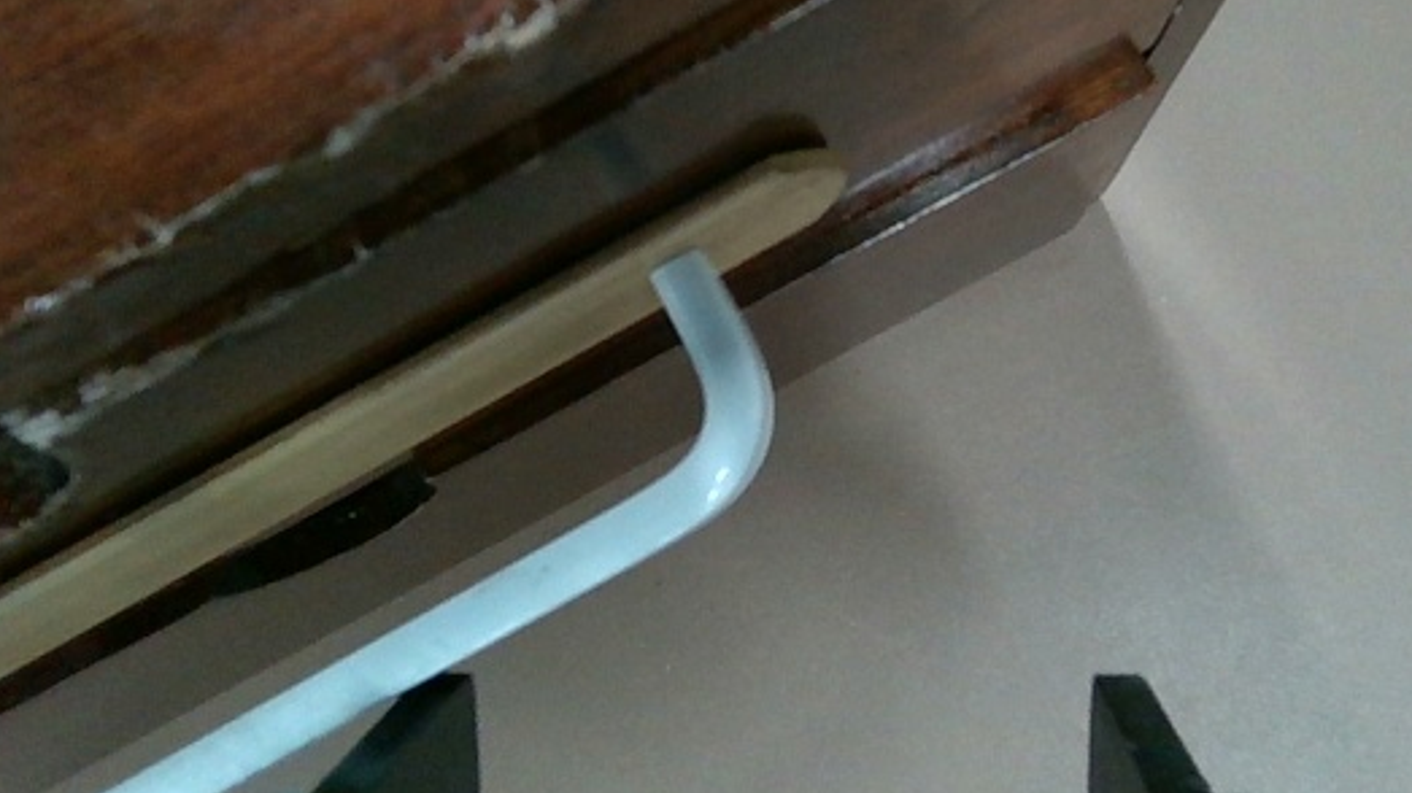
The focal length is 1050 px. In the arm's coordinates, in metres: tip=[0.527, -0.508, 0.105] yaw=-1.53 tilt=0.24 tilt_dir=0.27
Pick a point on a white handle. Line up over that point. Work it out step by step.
White handle: at (727, 451)
Spot straight below the gripper: (837, 632)
Offset right in the image ≈ 0.000 m
Offset up in the image ≈ 0.042 m
Image right, in the arm's axes = (cos(yaw), sin(yaw)) = (cos(-1.53), sin(-1.53)) = (0.041, -0.999)
Image up, in the arm's axes = (-sin(yaw), cos(yaw)) = (0.999, 0.041)
Move = offset right × image right + offset up × image up = 0.000 × (0.041, -0.999) + 0.042 × (0.999, 0.041) = (0.042, 0.002) m
Goal = tip + move = (0.527, -0.508) + (0.042, 0.002) = (0.569, -0.506) m
Length of the move = √(0.042² + 0.002²) = 0.042 m
Lined up already (within 0.02 m)? 0.042 ≥ 0.02, so no
